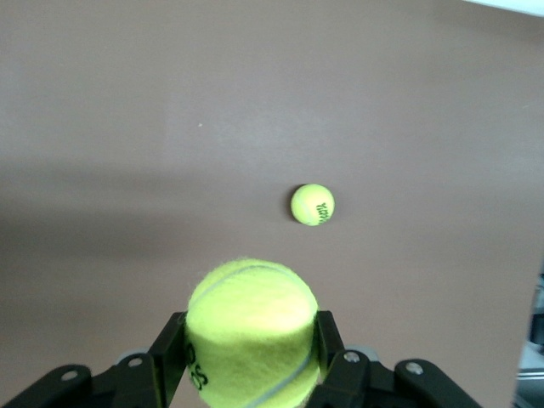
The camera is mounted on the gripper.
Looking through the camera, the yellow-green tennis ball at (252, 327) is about 127 mm away.
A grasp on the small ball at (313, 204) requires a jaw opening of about 70 mm.
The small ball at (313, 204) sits 507 mm from the camera.
